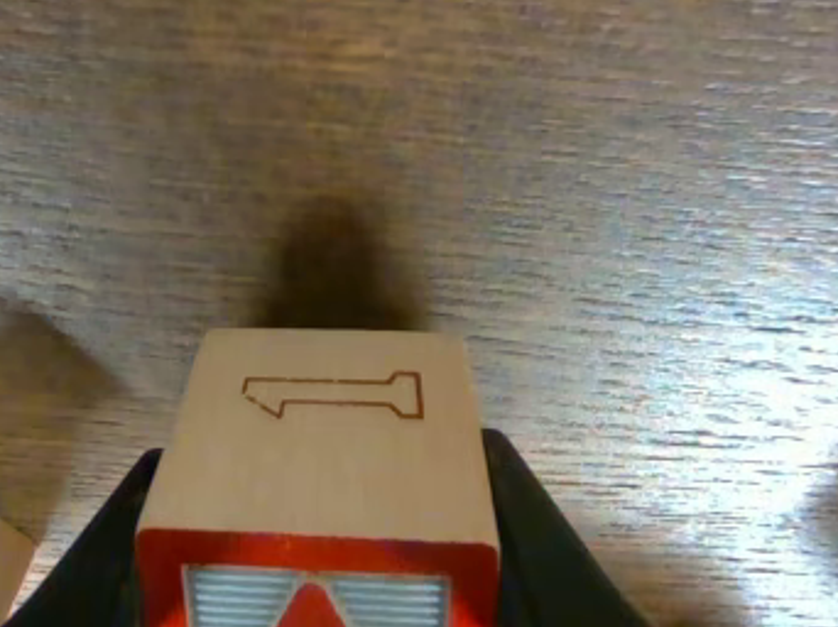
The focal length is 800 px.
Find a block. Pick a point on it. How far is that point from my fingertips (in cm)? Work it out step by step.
Where the fingertips would meet: at (299, 491), depth ≈ 9.5 cm
Block: at (319, 518), depth ≈ 7.4 cm
Forward = object depth - fingertip depth = 7.4 - 9.5 = -2.1 cm
Right of the fingertips ≈ 0.2 cm
Down from the fingertips ≈ -0.5 cm
Straight-line distance = √(forward² + right² + down²) = √((-2.1)² + 0.2² + (-0.5)²) = 2.2 cm
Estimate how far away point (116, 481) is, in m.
0.115
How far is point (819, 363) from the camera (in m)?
0.102
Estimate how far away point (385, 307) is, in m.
0.102
